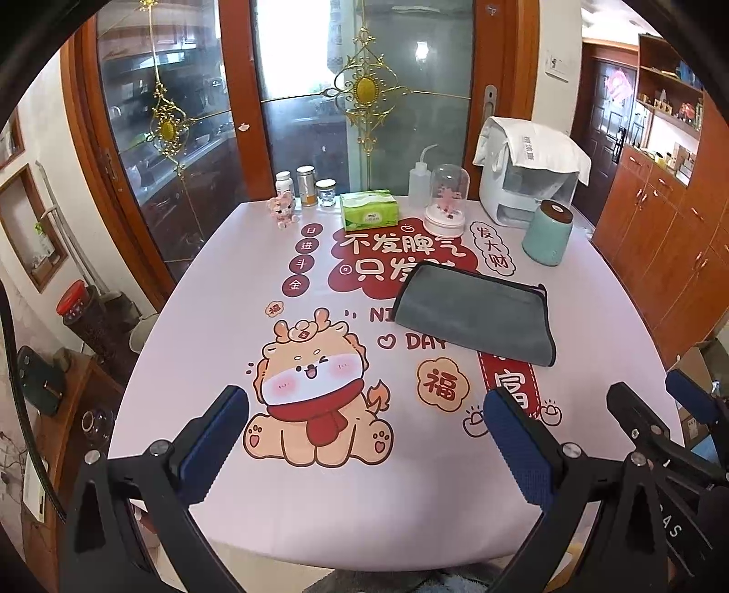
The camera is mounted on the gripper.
Which is the more faraway one, the grey towel near 473,312 or the tissue box near 367,210? Answer: Farther: the tissue box
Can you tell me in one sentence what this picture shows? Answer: Black robot arms reach over a pale pink table printed with a cartoon animal and Chinese characters, with a grey cloth and various small items on it, in a home with glass sliding doors behind.
What is the distance between the camera and the pink table near 205,328? Answer: The pink table near 205,328 sits about 48.1 centimetres away.
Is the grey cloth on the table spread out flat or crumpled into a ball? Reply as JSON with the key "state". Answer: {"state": "spread out flat"}
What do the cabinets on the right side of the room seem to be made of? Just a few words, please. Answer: Reddish-brown wood
I'm wondering how far the grey towel near 473,312 is from the pink table near 205,328. Answer: It's about 50.1 centimetres.
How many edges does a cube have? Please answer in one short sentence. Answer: A cube has twelve edges.
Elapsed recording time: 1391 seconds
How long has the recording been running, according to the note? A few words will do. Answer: 1391 seconds
